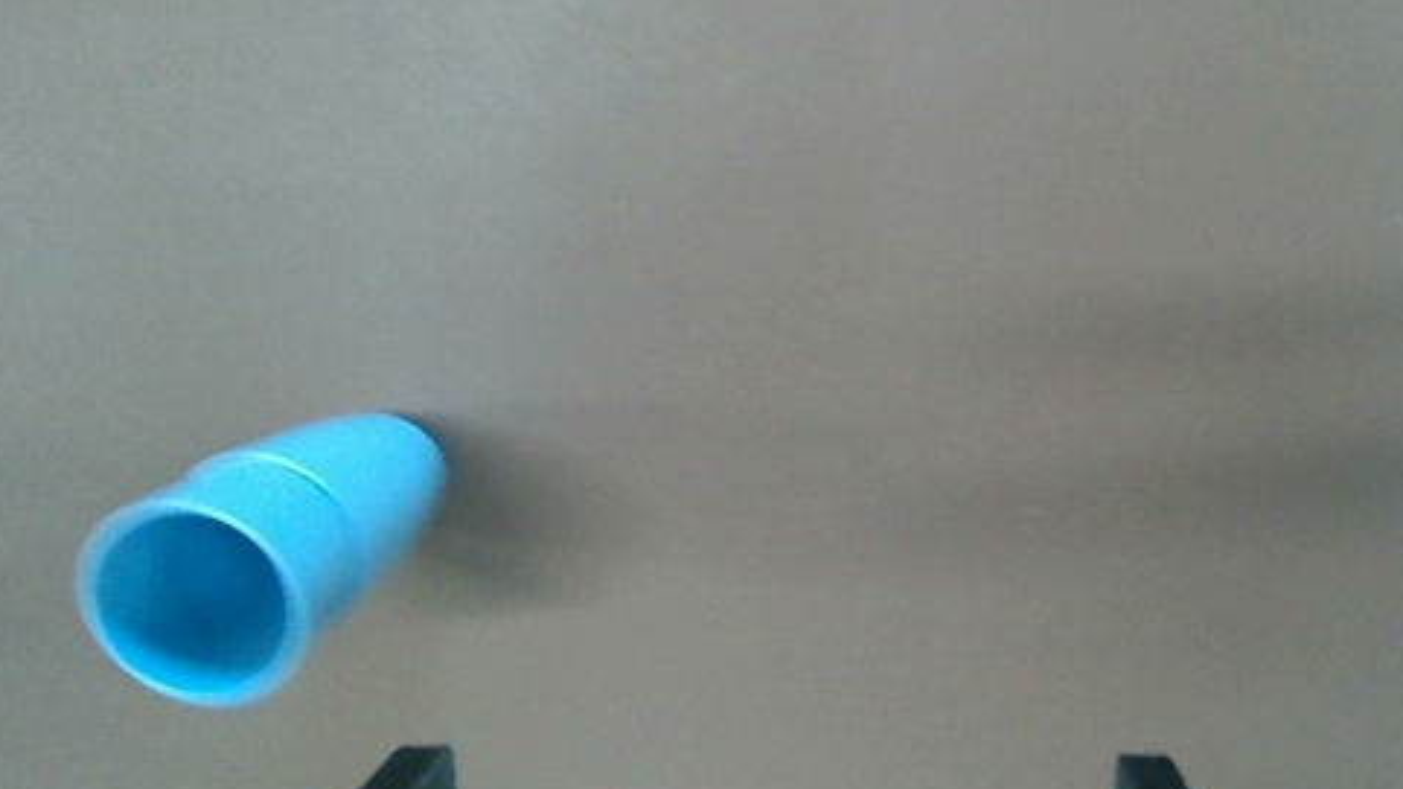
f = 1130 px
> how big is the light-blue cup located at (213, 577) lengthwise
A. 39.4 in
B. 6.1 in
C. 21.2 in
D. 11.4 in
B. 6.1 in
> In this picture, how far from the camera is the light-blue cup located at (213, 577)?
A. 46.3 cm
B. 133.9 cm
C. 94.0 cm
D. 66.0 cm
A. 46.3 cm
